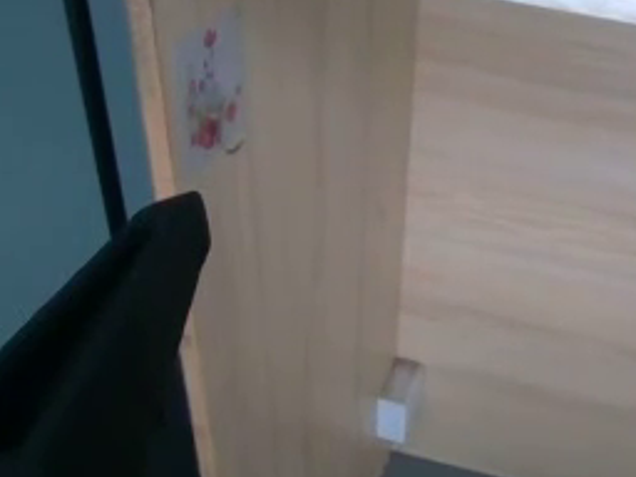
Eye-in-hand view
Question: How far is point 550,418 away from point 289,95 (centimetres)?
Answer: 68.3 cm

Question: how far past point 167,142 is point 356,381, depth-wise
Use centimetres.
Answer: 46.5 cm

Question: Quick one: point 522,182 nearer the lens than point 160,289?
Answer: No

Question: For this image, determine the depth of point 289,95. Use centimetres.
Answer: 58.7 cm

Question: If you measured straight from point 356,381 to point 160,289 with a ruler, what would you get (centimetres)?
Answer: 84.5 cm

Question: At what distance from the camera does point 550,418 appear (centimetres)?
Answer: 106.7 cm

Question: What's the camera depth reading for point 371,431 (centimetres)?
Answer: 105.9 cm

